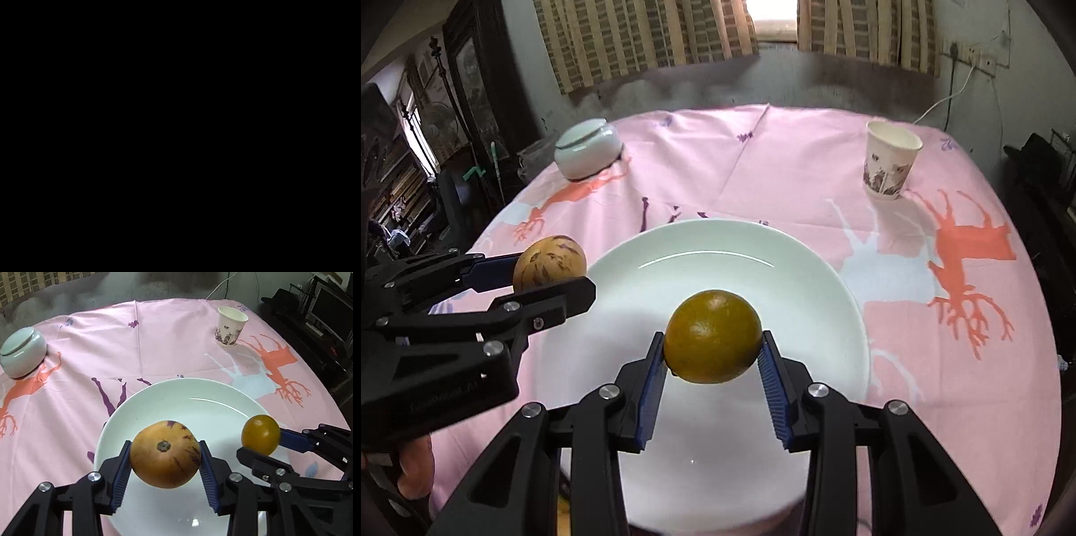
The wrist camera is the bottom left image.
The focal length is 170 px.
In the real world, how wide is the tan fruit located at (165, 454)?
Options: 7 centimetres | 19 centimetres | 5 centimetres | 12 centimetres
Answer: 5 centimetres
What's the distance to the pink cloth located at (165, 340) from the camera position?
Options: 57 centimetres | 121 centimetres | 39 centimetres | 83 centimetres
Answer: 39 centimetres
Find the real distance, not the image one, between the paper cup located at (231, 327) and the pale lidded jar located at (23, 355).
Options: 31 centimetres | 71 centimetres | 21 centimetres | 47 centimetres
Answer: 47 centimetres
